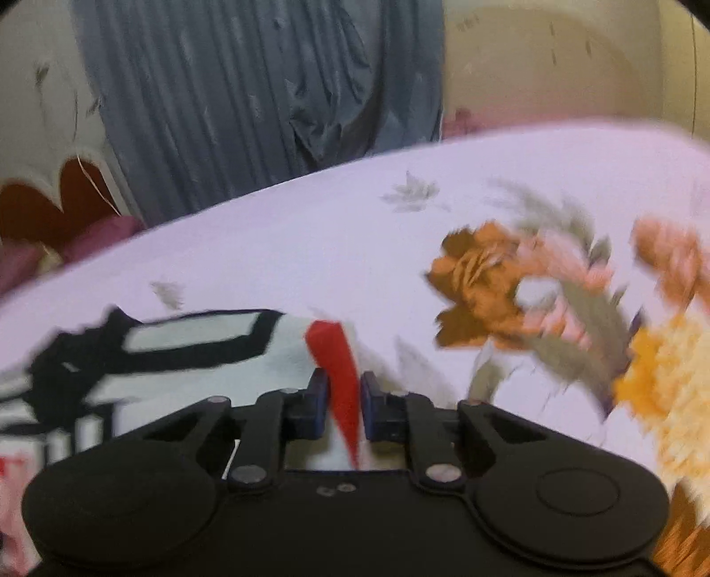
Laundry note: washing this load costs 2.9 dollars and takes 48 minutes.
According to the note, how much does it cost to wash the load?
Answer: Washing the load costs 2.9 dollars.
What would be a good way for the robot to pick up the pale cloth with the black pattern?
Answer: Pinch a fold of it gently between the jaws and lift slowly so it doesn't slip or snag.
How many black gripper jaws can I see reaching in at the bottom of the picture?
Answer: There are two black jaws, one on each side.
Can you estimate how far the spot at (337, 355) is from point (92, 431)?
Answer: 17.3 cm
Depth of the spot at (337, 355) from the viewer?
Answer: 14.2 cm
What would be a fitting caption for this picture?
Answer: Robot gripper reaching for patterned cloth
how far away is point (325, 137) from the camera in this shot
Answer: 116.8 cm
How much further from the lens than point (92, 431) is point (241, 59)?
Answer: 81.0 cm
